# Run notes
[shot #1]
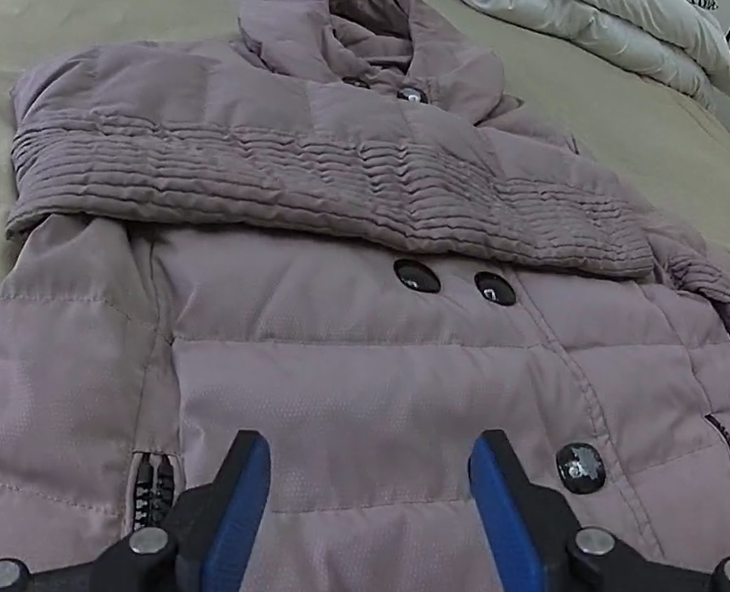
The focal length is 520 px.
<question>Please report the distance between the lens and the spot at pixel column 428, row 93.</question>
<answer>~40.7 cm</answer>
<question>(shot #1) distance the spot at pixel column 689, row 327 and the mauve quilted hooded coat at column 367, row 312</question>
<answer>~23.1 cm</answer>
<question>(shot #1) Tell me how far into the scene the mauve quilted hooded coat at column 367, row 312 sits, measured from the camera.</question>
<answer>~22.8 cm</answer>
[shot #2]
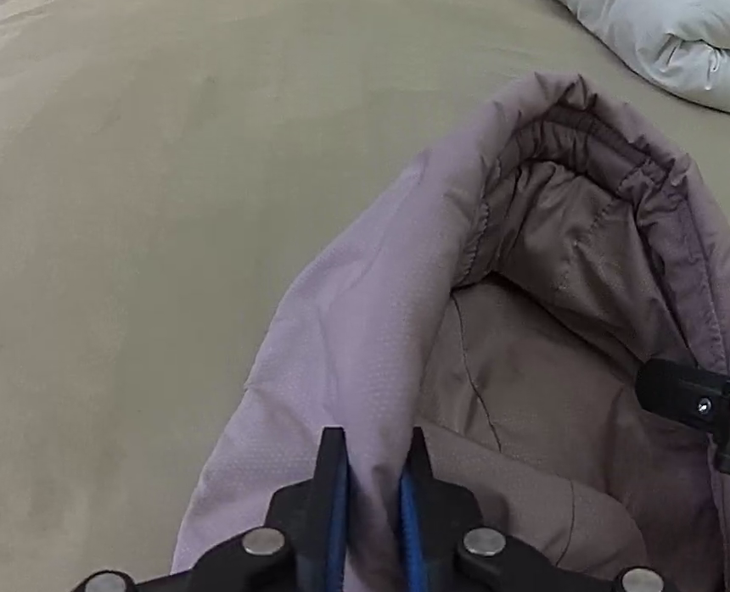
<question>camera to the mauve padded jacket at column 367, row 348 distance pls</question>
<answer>~13.0 cm</answer>
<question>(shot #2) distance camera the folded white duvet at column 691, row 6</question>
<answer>~45.0 cm</answer>
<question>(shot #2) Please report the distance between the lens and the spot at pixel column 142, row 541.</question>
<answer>~15.4 cm</answer>
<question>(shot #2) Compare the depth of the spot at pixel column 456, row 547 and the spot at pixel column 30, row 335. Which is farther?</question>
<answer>the spot at pixel column 30, row 335</answer>
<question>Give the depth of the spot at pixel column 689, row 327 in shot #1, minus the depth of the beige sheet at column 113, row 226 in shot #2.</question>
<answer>5.1 cm</answer>
